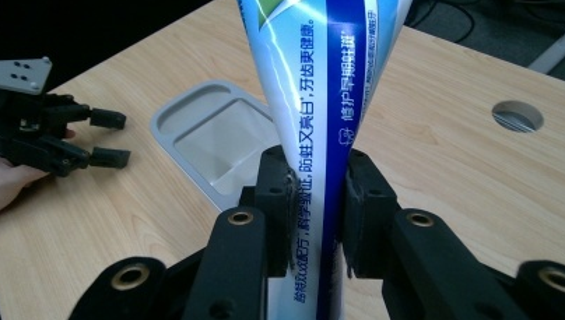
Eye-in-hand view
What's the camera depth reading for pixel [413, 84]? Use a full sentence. The distance between the lens and pixel [413, 84] is 38.4 centimetres.
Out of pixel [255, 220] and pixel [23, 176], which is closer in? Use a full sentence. Of pixel [255, 220] and pixel [23, 176], the camera is closer to pixel [255, 220].
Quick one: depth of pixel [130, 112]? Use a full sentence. From where the picture was taken, pixel [130, 112] is about 42.8 centimetres away.
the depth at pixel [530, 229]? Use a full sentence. Pixel [530, 229] sits 26.1 centimetres from the camera.
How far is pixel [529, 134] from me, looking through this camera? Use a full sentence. Seen from the camera, pixel [529, 134] lies at a depth of 31.8 centimetres.
